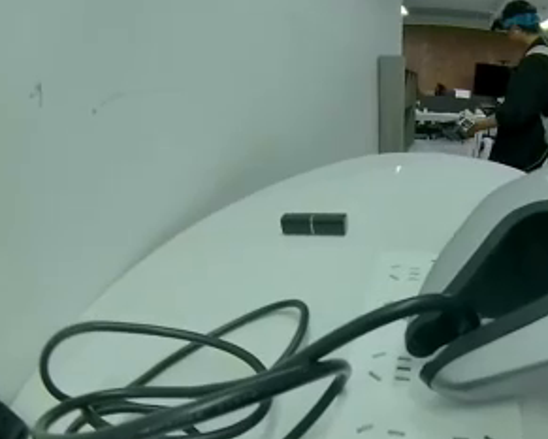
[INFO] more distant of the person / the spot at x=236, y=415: The person
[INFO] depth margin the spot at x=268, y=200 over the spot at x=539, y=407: 39cm
